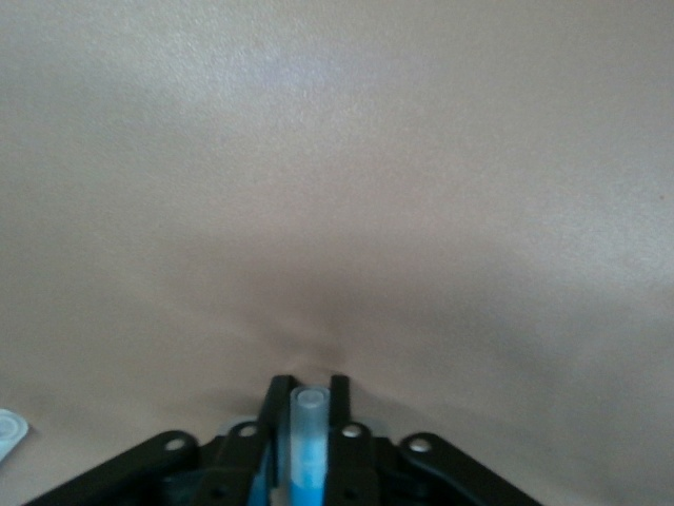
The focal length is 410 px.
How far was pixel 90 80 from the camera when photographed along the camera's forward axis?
13.9 cm

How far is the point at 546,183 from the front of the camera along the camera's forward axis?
14.4 cm

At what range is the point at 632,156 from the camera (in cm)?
14.2

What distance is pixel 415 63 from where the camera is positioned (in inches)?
5.41

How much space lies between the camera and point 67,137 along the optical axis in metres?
0.142

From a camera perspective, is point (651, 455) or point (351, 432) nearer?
point (351, 432)

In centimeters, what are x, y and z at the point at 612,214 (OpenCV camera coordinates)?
(9.9, -1.4, 14.6)

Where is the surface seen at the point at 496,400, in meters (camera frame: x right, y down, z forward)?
(0.061, 0.057, 0.158)

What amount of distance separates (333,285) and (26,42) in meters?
0.133

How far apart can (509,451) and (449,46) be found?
0.507 ft

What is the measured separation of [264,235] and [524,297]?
99 mm

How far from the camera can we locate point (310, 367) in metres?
0.156

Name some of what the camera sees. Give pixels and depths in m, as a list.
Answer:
- blue marker [308, 444]: 0.141 m

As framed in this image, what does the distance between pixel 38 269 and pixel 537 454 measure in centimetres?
20.6

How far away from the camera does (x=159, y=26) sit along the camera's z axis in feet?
0.446

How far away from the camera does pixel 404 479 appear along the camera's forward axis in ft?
0.347

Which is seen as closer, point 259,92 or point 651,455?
point 259,92

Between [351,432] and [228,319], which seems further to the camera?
[228,319]
